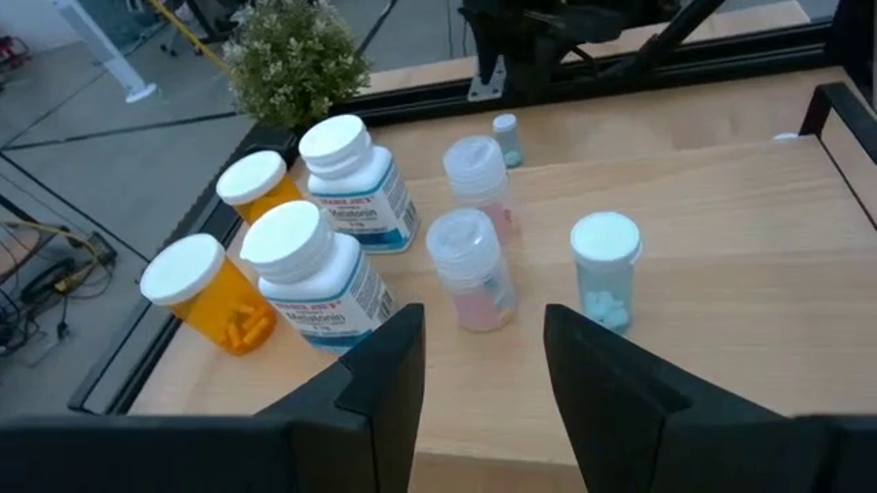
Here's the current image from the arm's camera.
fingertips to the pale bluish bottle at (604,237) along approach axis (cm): 6.9
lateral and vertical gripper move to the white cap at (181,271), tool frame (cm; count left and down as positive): 14.5, 3.2
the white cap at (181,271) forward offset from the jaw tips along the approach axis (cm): 11.3
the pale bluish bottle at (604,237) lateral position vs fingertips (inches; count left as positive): -2.1
